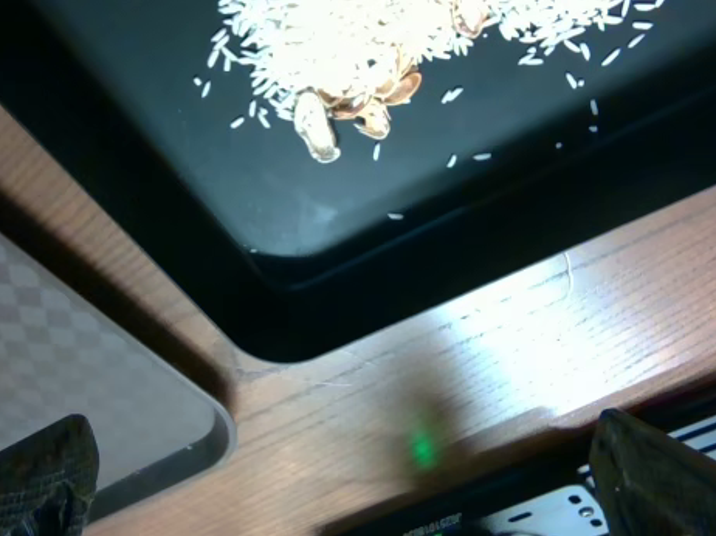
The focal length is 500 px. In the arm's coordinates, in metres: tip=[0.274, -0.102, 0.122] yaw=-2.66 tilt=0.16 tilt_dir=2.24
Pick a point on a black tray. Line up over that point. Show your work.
Black tray: at (261, 223)
Going straight down, the gripper lands at: (325, 180)
Gap right in the picture ≈ -0.028 m
Gap up in the picture ≈ -0.021 m
Picture right, in the arm's axes = (cos(yaw), sin(yaw)) = (cos(-2.66), sin(-2.66)) = (-0.886, -0.463)
Picture up, in the arm's axes = (-sin(yaw), cos(yaw)) = (0.463, -0.886)
Move = gap right × picture right + gap up × picture up = -0.028 × (-0.886, -0.463) + (-0.021) × (0.463, -0.886) = (0.015, 0.032) m
Target = tip + move = (0.274, -0.102) + (0.015, 0.032) = (0.289, -0.070) m
Length of the move = √(0.015² + 0.032²) = 0.035 m
Already lined up (within 0.02 m)? 0.035 ≥ 0.02, so no
